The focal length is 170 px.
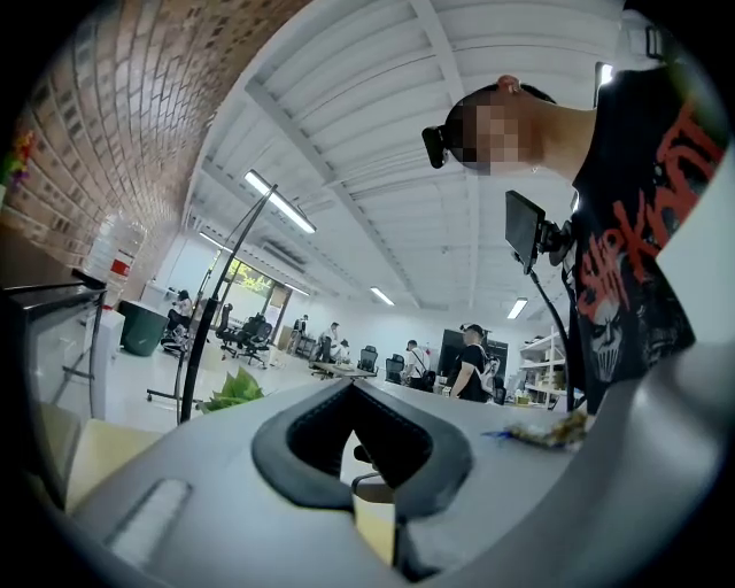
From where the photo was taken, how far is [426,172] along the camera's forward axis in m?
1.56

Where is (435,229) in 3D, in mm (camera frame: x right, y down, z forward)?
(964, -875, 2303)

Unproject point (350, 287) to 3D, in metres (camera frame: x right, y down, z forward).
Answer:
(-0.467, -0.068, 4.594)

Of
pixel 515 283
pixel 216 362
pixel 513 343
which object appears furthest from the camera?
pixel 513 343

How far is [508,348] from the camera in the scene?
232.2cm

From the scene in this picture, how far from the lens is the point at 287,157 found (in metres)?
1.72

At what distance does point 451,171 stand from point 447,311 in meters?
3.72

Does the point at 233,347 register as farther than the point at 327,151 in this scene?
Yes

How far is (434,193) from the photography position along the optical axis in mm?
1767

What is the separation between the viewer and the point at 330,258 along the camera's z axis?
4052 millimetres

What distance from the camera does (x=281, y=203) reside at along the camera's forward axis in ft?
6.35

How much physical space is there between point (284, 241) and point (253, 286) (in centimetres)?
165.9

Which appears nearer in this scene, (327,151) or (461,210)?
(327,151)

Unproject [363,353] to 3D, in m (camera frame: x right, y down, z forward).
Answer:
(-0.129, 1.683, 4.449)

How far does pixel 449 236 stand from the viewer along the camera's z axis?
2.35 meters

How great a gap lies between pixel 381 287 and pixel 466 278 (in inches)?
85.54

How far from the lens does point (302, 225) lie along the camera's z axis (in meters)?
2.29

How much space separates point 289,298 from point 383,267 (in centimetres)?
264.2

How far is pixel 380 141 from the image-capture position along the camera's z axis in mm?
1375

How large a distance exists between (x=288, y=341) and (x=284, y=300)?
1108 mm

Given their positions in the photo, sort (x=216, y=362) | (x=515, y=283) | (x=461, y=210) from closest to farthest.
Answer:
(x=216, y=362) < (x=461, y=210) < (x=515, y=283)

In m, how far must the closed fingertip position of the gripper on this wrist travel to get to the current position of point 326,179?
2.16

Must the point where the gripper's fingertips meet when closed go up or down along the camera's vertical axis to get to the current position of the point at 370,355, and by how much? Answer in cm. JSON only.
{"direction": "down", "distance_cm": 167.0}

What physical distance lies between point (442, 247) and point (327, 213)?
1.92 meters

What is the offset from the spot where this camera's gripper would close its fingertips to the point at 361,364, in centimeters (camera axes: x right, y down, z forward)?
(-19.5, 190.5, 421.2)

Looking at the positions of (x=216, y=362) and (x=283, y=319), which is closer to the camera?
(x=216, y=362)

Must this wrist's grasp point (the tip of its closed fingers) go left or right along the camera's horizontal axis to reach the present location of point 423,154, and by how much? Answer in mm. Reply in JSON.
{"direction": "right", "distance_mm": 496}
